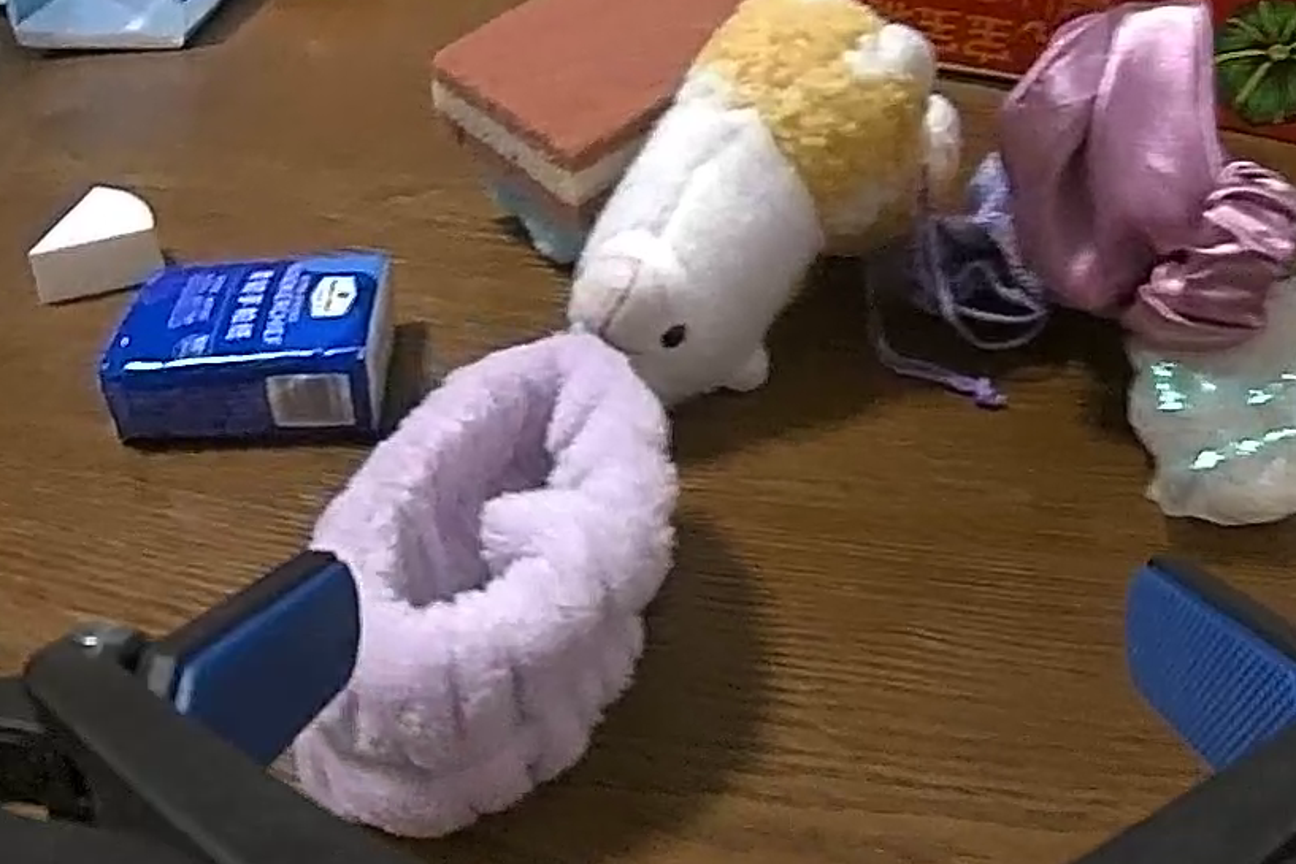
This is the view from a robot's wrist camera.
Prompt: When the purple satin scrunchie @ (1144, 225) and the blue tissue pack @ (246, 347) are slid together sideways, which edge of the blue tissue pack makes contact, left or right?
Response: right

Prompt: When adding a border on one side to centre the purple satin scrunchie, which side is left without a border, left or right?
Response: left

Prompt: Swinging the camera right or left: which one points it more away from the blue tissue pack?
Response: right

